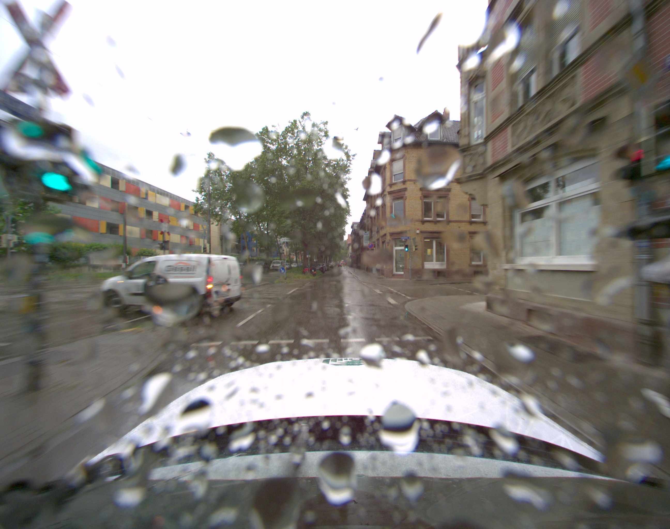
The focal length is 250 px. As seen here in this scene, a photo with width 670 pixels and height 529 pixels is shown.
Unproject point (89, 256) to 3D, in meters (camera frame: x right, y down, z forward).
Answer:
(-23.93, -0.63, 23.96)

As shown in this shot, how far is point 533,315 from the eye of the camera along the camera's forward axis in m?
5.42

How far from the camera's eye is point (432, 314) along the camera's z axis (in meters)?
6.94

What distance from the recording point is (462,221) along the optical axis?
2121 cm

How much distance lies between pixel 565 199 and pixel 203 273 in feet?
28.3

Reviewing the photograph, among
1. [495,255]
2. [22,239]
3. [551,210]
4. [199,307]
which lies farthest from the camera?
[22,239]

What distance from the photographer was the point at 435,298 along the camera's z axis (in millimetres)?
9755

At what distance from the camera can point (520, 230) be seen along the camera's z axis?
6.12 m

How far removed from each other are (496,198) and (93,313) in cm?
1181

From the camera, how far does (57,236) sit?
80.2ft

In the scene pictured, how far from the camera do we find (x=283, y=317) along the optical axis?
24.1 metres

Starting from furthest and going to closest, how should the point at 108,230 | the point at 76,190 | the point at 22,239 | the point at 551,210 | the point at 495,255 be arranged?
the point at 108,230
the point at 22,239
the point at 495,255
the point at 551,210
the point at 76,190

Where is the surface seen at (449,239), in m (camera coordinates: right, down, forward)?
(9.28, -1.96, 21.08)

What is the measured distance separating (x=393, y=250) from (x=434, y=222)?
409cm

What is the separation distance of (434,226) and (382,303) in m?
14.2

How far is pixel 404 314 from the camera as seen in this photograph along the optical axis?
7.41 metres

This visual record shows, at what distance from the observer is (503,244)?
20.6ft

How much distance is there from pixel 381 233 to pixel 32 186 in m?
24.0

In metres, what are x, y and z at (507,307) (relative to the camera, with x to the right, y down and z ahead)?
(4.01, 1.05, 5.99)

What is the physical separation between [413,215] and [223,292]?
56.5 ft

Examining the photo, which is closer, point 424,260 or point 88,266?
point 424,260

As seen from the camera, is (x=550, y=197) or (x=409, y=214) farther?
(x=409, y=214)

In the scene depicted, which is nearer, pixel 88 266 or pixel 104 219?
pixel 88 266
